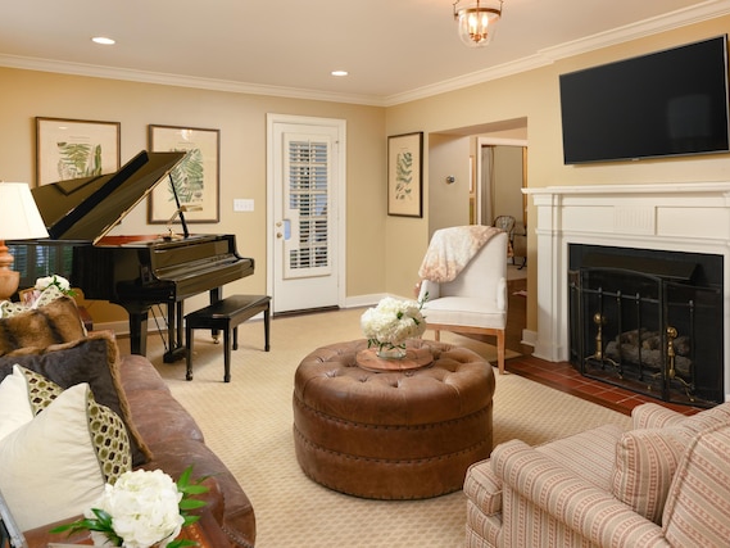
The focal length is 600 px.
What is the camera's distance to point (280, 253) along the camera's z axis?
261 inches

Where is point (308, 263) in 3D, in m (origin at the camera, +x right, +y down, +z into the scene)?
(-0.64, -0.12, 6.85)

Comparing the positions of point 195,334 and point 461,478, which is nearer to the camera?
point 461,478

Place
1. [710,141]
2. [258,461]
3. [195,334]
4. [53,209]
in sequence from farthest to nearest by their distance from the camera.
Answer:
1. [195,334]
2. [53,209]
3. [710,141]
4. [258,461]

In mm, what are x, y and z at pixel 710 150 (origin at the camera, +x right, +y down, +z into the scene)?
(2110, -753, 3635)

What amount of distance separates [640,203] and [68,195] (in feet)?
13.6

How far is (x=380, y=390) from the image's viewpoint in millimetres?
2532

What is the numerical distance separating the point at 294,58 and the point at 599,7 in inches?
98.4

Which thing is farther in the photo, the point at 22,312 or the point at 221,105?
the point at 221,105

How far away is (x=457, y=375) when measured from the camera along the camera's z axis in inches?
107

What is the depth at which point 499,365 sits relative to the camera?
4469 millimetres

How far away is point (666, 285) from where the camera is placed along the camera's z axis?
3.86m

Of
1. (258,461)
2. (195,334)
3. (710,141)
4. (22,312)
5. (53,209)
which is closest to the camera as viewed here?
(22,312)

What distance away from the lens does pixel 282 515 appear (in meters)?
2.49

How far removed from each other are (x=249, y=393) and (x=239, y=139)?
3.14 metres

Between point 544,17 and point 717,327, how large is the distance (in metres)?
2.27

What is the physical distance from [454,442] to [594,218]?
2.52 meters

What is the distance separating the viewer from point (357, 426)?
2.52 m

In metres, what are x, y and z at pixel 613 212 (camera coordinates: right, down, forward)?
(1.78, -0.44, 4.26)

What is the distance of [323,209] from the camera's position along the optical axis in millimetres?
6913

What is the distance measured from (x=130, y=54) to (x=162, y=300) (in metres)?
2.30

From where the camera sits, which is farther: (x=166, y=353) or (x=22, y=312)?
(x=166, y=353)

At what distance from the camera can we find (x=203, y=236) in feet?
16.4
